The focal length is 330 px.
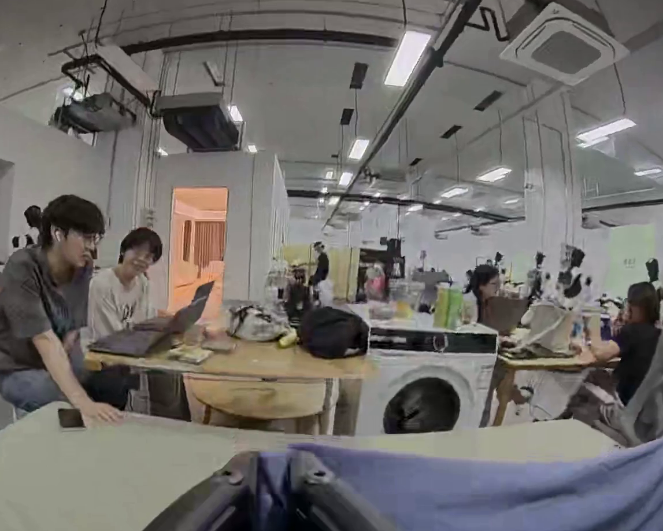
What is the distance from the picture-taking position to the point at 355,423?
48.06 inches

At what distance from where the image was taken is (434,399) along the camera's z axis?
1294 millimetres

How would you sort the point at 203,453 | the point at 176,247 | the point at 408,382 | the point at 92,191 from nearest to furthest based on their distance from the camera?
the point at 203,453 < the point at 408,382 < the point at 92,191 < the point at 176,247

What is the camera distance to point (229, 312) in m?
1.311

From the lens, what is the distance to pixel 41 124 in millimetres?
3295

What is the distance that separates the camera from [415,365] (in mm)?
1234

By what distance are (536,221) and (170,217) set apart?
7.137m

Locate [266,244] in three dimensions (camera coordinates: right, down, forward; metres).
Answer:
(-1.196, -0.406, 6.075)

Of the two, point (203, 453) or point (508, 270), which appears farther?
point (508, 270)

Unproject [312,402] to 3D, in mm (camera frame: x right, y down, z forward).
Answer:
(-70, 590, 1344)

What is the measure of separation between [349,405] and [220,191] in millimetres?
5511

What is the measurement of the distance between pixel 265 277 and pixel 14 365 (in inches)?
208.45

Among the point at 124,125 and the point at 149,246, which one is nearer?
the point at 149,246

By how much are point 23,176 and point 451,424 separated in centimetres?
537.9

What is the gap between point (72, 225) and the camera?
2.912ft

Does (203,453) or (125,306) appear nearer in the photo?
(203,453)

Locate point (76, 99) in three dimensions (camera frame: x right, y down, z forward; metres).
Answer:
(-3.777, -2.822, 3.704)

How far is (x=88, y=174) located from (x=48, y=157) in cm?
98.6

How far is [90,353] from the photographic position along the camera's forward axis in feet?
2.771

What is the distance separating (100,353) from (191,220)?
18.292 feet

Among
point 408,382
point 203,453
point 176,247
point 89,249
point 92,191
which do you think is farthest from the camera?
point 176,247

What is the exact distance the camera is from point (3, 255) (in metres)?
2.825

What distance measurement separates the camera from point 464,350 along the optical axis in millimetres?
1260
